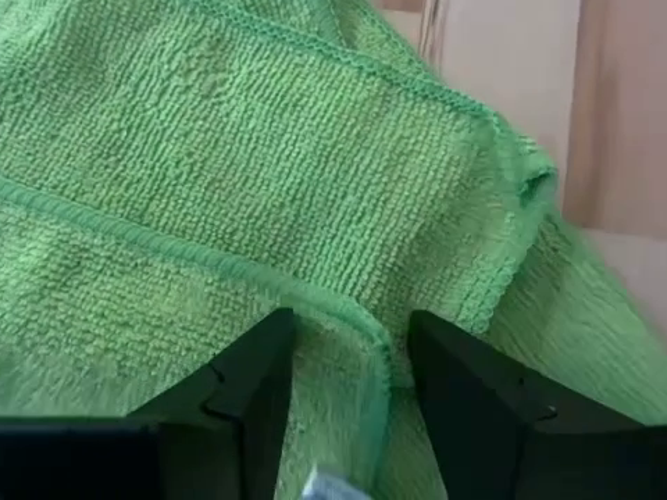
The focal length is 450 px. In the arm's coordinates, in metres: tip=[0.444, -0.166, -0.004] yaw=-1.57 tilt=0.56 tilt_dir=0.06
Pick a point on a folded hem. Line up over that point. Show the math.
Folded hem: pixel (343, 313)
Going straight down, the gripper lands at: (360, 332)
Gap right in the image ≈ -0.004 m
Gap up in the image ≈ 0.005 m
Image right, in the arm's axes = (cos(yaw), sin(yaw)) = (cos(-1.57), sin(-1.57)) = (0.001, -1.000)
Image up, in the arm's axes = (-sin(yaw), cos(yaw)) = (1.000, 0.001)
Move = gap right · image right + gap up · image up = -0.004 · (0.001, -1.000) + 0.005 · (1.000, 0.001) = (0.005, 0.004) m
New position = tip + move = (0.444, -0.166) + (0.005, 0.004) = (0.449, -0.162) m
Distance to move = √(0.005² + 0.004²) = 0.006 m
Lined up to begin with (within 0.02 m)? 0.006 < 0.02, so yes
